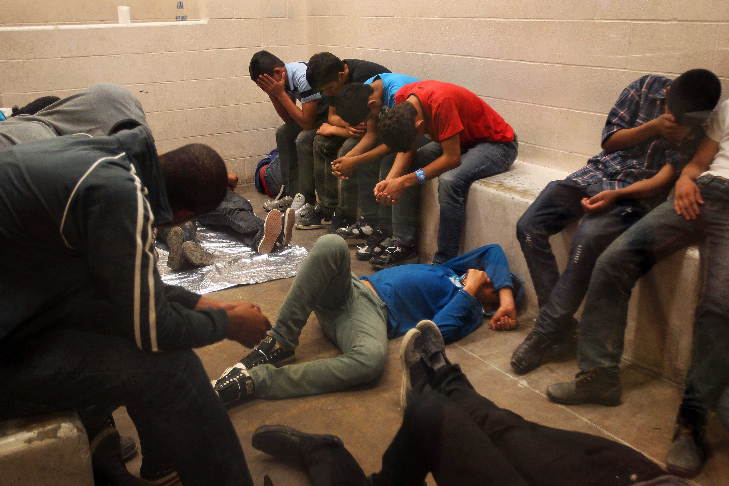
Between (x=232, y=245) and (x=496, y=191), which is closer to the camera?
(x=496, y=191)

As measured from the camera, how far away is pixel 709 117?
1361 millimetres

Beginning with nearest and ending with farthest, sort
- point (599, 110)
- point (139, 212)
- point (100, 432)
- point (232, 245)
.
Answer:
point (139, 212)
point (100, 432)
point (599, 110)
point (232, 245)

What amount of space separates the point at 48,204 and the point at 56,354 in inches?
10.3

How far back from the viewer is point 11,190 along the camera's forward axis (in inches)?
33.1

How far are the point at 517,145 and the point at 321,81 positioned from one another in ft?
3.33

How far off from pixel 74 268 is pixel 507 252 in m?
1.56

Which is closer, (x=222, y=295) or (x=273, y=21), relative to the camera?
(x=222, y=295)

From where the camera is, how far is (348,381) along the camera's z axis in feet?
4.79

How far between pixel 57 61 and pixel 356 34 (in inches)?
66.4

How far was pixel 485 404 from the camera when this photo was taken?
1.00 metres

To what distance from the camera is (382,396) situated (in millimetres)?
1360

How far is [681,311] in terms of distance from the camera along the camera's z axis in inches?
58.4

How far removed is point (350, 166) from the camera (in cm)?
259

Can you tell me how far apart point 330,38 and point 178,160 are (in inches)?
116

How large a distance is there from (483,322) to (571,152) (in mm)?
876

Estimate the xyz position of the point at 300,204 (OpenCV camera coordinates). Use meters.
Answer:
(-0.33, -0.20, 2.86)

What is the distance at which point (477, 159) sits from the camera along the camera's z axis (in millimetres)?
2285

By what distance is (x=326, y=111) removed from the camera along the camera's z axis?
9.89ft

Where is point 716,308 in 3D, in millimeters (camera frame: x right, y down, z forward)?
(781, 144, 1220)

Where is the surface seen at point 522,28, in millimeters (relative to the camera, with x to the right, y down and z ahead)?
(672, -913, 2344)

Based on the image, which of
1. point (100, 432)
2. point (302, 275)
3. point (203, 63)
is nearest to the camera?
point (100, 432)

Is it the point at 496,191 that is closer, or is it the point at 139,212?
the point at 139,212
